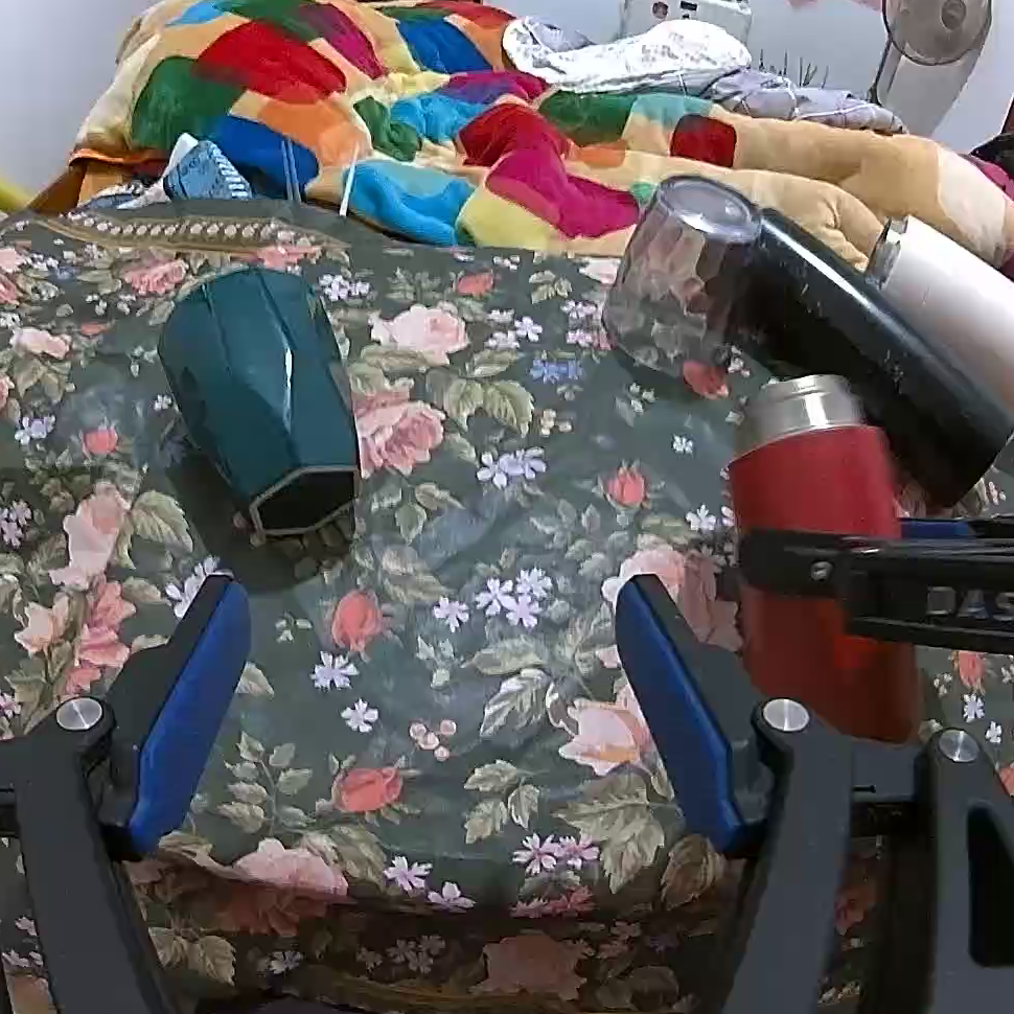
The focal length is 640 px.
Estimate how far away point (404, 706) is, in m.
0.203
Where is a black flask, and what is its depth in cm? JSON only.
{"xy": [878, 366], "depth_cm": 26.4}
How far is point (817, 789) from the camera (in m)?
0.057
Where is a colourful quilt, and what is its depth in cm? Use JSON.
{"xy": [392, 105], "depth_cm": 76.3}
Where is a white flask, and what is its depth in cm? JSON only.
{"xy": [967, 314], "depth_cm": 27.0}
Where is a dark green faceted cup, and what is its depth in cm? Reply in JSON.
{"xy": [261, 397], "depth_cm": 21.6}
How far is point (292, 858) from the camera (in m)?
0.165
